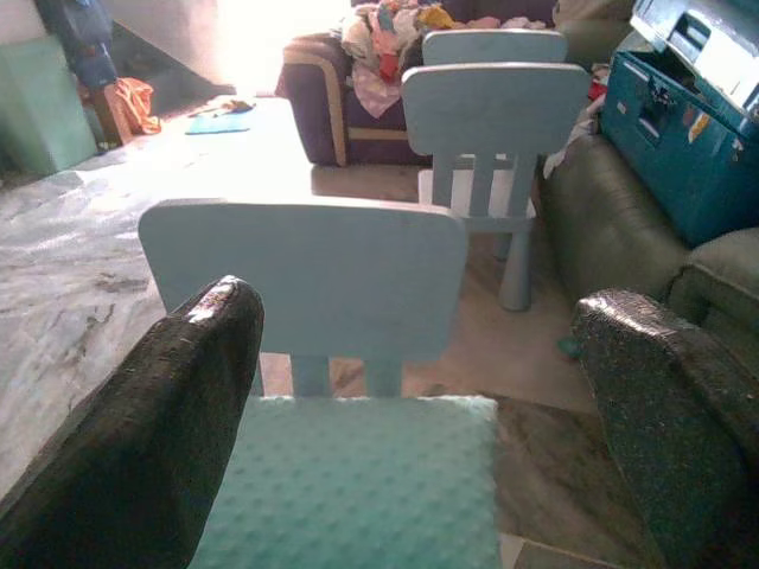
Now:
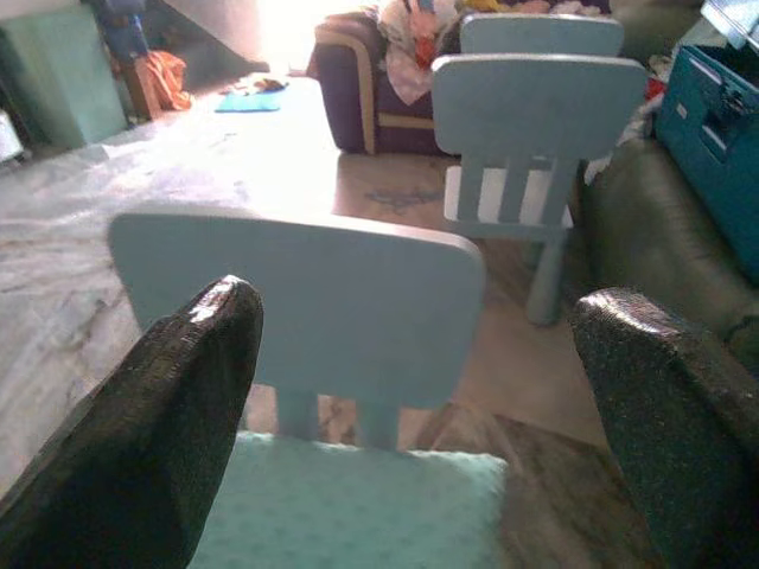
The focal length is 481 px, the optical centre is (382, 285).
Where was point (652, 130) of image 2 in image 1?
[598, 127]
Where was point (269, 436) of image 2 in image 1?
[285, 398]
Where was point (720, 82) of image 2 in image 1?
[649, 80]
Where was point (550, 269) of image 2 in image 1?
[519, 257]
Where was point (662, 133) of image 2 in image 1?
[606, 128]
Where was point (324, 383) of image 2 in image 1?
[334, 347]
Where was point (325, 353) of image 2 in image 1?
[335, 319]
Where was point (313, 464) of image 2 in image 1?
[333, 411]
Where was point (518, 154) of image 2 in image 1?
[483, 153]
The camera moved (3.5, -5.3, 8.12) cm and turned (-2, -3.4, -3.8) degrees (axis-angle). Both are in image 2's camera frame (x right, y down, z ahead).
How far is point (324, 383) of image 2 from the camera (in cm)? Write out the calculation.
In image 1: (334, 347)
Lens distortion: small
Corrected for the turn = (334, 347) rotated by (2, 3.4, 3.8) degrees = (359, 327)
Shift in y = 327 − 383 = -56 px
Pixels from centre = 327 − 285 = 42 px
Depth = (focal length × move down − pixels from centre × move ahead) / shift = (481 × (-5.3) − 42 × 8.12) / (-56) = (-2549.3 − 341.04) / (-56) = -2890.34 / (-56) = 51.6 cm
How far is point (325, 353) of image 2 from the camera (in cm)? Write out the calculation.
In image 1: (335, 319)
Lens distortion: small
Corrected for the turn = (335, 319) rotated by (2, 3.4, 3.8) degrees = (362, 300)
Shift in y = 300 − 353 = -53 px
Pixels from centre = 300 − 285 = 15 px
Depth = (focal length × move down − pixels from centre × move ahead) / shift = (481 × (-5.3) − 15 × 8.12) / (-53) = (-2549.3 − 121.8) / (-53) = -2671.1 / (-53) = 50.4 cm
